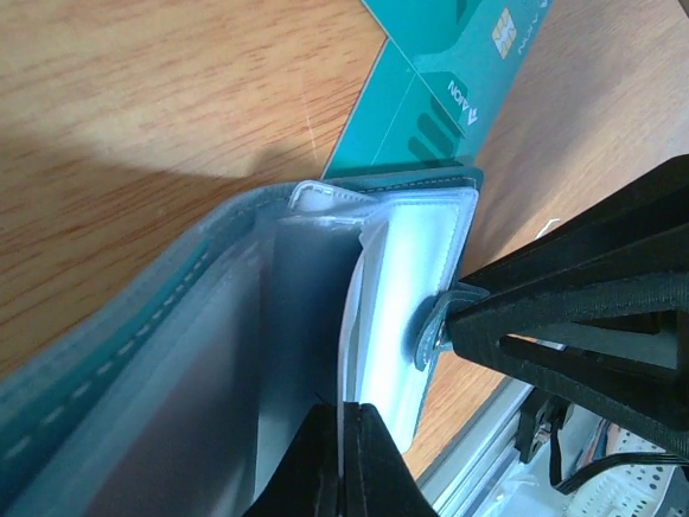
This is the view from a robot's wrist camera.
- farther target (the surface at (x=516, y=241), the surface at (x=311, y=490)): The surface at (x=516, y=241)
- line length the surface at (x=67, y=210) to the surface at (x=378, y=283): 0.069 metres
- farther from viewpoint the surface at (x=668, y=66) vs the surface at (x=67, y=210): The surface at (x=668, y=66)
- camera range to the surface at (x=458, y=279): 0.158 metres
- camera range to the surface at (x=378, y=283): 0.112 metres
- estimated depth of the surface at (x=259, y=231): 0.084 metres
